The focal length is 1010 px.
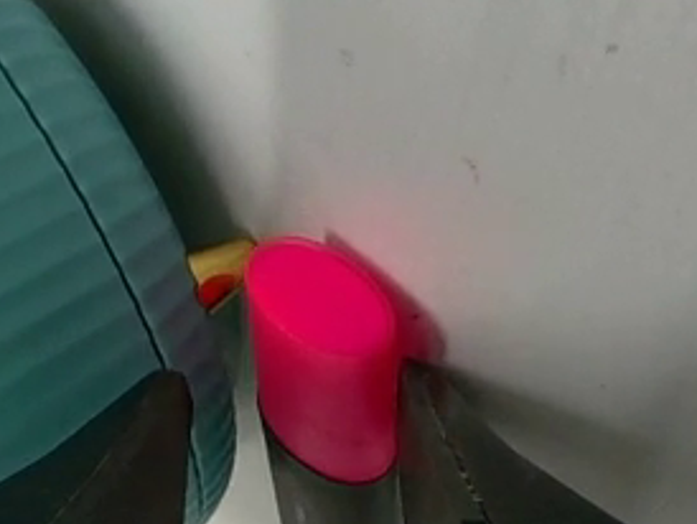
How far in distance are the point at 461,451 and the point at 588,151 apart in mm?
33

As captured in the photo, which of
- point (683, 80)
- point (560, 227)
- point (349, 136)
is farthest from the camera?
point (349, 136)

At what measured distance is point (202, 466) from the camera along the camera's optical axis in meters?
0.167

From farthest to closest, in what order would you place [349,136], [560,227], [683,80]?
[349,136], [560,227], [683,80]

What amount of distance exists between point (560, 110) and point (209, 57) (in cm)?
6.6

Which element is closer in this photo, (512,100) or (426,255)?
(512,100)

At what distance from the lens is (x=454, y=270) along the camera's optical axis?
12.9 cm

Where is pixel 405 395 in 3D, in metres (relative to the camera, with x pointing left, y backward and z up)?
(-0.007, -0.132, -0.017)

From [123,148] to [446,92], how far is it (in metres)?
0.063

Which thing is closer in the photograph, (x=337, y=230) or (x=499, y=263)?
(x=499, y=263)

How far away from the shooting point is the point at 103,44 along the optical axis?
6.96 inches

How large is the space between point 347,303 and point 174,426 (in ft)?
0.093

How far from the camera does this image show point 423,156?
0.121 meters

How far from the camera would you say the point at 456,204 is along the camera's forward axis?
121 millimetres

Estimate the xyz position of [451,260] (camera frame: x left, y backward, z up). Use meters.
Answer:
(-0.013, -0.128, 0.000)

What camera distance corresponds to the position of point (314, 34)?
12.6cm

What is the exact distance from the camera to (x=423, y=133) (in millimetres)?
119

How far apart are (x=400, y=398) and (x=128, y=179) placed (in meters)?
0.052

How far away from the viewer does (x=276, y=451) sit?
16.3 centimetres

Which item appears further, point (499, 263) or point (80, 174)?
point (80, 174)

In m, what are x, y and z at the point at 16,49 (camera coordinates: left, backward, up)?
(0.049, -0.148, 0.031)

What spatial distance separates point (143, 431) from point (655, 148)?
6.3 cm

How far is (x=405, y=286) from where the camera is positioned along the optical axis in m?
0.140
